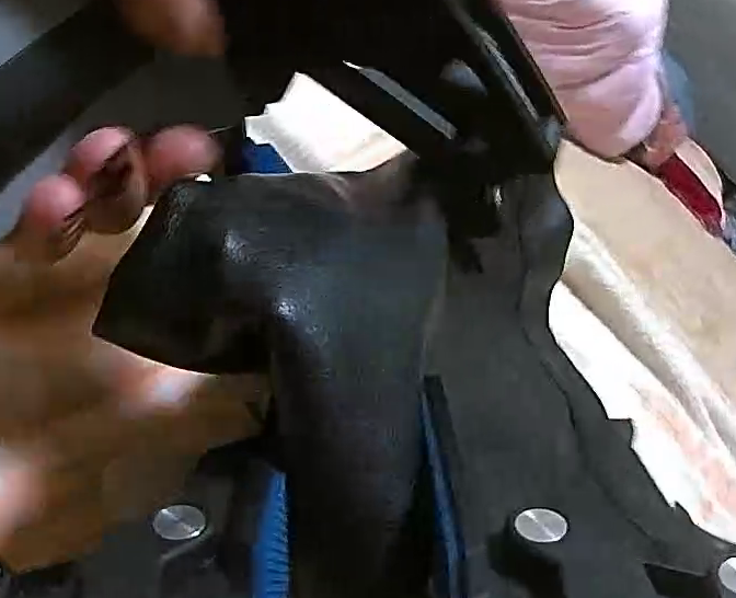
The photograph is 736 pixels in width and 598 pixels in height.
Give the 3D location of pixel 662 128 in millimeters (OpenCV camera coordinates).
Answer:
(647, -360, 1338)

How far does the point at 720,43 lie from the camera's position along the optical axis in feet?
5.551

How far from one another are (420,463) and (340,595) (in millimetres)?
24

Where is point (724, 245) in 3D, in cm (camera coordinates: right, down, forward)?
(87.7, -11.2, 148.5)

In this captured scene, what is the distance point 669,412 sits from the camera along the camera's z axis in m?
0.490

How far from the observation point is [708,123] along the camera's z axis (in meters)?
1.725

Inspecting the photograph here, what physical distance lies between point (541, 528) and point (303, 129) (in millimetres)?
368

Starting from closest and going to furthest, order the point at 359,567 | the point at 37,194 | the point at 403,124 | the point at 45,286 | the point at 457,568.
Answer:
the point at 457,568 → the point at 359,567 → the point at 37,194 → the point at 403,124 → the point at 45,286

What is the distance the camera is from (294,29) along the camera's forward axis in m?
0.138

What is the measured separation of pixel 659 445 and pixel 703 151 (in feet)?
5.195

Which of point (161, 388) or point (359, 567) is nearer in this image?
point (359, 567)

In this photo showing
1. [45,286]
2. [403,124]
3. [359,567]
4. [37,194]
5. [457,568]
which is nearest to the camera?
[457,568]

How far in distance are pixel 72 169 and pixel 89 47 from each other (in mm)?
30

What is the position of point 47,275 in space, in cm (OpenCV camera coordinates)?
(-10.3, -0.6, 19.9)

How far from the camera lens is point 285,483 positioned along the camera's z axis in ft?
0.311

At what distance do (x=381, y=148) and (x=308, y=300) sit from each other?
34.5cm

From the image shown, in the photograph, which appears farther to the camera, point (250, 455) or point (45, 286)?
point (45, 286)

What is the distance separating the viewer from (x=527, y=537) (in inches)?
2.88

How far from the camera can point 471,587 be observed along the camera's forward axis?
7.0cm

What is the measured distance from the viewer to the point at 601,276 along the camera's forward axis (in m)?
0.522

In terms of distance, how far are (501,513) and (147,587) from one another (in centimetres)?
4.4

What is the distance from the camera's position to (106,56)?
12.1 cm

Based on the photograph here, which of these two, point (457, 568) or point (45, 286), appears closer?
point (457, 568)
